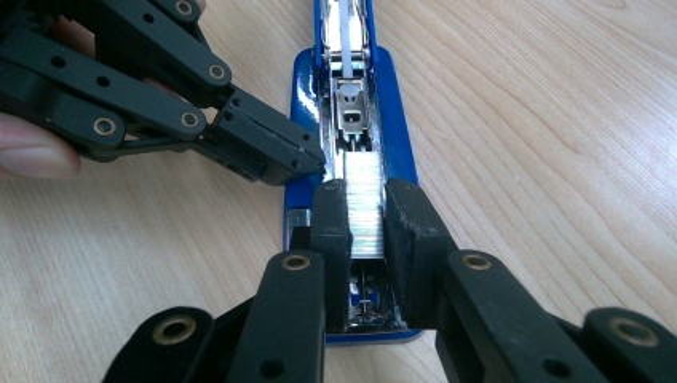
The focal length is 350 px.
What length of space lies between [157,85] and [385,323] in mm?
107

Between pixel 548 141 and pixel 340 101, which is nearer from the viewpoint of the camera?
pixel 340 101

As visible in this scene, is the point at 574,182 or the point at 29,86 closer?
the point at 29,86

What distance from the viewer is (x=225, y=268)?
0.141 m

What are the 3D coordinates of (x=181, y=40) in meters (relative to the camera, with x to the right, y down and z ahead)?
(-0.048, -0.046, 0.106)

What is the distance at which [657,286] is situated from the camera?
139 mm

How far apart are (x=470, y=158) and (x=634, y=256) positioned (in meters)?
0.077

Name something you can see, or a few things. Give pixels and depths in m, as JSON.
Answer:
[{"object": "blue stapler", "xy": [398, 144], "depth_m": 0.150}]

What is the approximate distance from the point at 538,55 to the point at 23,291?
262mm

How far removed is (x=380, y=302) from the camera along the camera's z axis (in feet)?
0.316

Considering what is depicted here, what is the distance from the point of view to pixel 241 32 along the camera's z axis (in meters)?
0.187

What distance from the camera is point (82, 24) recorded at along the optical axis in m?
0.104

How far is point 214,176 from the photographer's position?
0.512ft

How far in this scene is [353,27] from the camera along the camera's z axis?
14.6 cm

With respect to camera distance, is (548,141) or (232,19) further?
(232,19)

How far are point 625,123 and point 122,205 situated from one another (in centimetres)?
23.8

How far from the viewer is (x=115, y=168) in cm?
15.7

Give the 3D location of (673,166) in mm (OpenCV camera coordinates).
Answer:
(154, -11, 159)
